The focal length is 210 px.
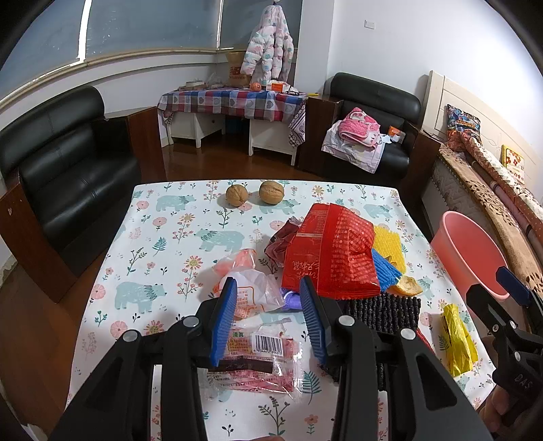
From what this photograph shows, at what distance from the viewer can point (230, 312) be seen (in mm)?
99

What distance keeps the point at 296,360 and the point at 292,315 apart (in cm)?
4.8

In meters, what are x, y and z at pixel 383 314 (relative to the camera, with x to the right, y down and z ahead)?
(0.105, 0.078, 0.162)

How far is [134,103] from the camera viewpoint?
3.948ft

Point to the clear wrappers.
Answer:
(262, 360)

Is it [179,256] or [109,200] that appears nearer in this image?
[179,256]

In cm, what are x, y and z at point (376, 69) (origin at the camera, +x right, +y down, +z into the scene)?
(93.5, -141.3, 125.2)

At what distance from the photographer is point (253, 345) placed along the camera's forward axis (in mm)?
144

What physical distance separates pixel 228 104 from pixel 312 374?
5.283ft

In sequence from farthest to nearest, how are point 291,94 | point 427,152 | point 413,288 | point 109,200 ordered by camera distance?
point 291,94 > point 427,152 > point 109,200 > point 413,288

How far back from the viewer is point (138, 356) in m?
0.054

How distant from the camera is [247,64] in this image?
3.900ft

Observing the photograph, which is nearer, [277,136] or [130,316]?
[130,316]

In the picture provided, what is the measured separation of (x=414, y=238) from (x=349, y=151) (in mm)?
1015

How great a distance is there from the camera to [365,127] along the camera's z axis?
3.688 feet

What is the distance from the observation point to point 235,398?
0.132 m

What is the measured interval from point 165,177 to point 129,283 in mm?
981

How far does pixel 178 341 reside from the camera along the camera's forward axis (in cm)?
6.3
